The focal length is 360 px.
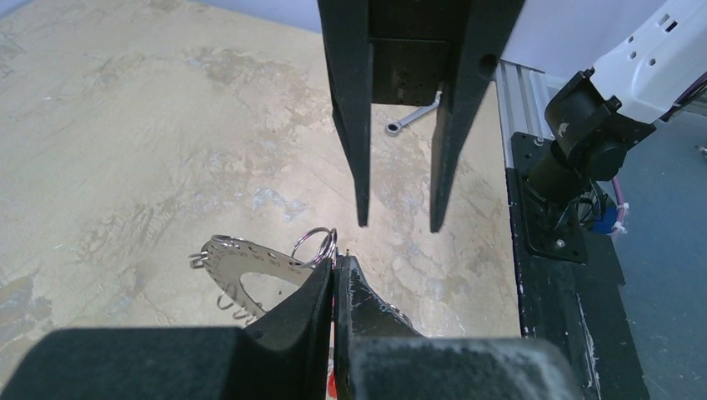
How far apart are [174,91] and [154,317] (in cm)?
29.5

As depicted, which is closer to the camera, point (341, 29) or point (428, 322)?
point (341, 29)

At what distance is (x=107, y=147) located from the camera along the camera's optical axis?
38.5cm

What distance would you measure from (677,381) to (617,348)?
57mm

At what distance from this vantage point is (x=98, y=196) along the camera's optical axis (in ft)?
1.14

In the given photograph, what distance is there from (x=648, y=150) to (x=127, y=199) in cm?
71.5

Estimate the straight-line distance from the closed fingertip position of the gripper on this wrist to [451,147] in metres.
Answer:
0.07

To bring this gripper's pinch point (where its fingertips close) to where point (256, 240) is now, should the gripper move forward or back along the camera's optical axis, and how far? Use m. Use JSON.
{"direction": "forward", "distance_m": 0.203}

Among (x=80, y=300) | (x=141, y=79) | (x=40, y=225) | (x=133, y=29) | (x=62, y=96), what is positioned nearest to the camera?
(x=80, y=300)

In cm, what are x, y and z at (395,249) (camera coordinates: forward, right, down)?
(37.4, 3.8, 4.8)

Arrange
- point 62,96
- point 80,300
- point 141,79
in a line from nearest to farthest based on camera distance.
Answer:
point 80,300 → point 62,96 → point 141,79

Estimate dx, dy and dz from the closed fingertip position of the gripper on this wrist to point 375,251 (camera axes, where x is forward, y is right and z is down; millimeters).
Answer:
(220, 25, 25)

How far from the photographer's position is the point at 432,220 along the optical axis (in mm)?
179

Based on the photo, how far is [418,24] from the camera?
0.16m

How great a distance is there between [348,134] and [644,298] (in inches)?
15.97

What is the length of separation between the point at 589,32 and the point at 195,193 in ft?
2.09

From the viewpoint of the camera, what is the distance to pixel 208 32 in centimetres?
54.2

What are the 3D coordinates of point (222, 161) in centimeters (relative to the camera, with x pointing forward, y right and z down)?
(40.2, -15.4, -4.7)

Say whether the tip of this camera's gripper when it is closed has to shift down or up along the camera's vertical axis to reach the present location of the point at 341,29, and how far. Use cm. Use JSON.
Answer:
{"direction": "up", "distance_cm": 9.5}

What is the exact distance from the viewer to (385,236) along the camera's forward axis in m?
0.38

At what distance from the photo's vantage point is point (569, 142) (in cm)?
35.5

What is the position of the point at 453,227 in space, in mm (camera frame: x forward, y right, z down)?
(404, 107, 28)

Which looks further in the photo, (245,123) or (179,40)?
(179,40)

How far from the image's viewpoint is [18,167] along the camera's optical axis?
35.2 centimetres

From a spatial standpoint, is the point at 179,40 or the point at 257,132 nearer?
the point at 257,132

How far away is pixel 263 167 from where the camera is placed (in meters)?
0.41
